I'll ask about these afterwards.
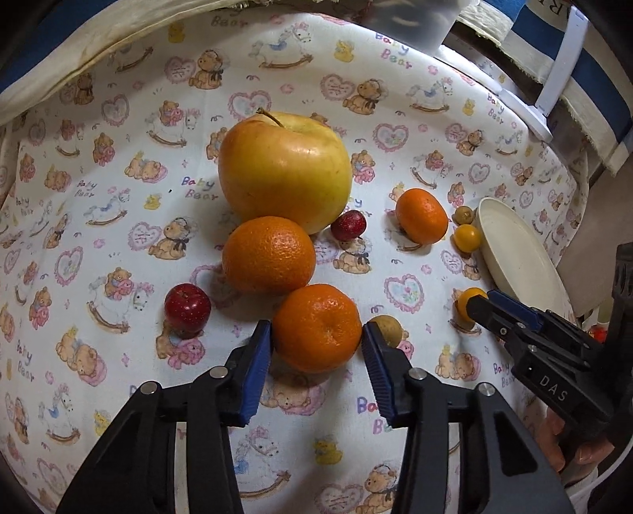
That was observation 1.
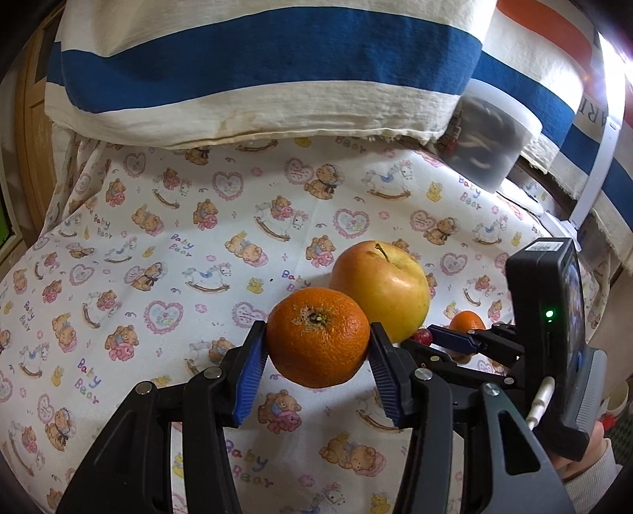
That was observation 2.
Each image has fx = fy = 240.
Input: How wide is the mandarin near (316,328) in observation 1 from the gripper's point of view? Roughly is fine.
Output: 0.04 m
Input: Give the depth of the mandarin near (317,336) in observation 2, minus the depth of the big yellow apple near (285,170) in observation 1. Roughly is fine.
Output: -0.02 m
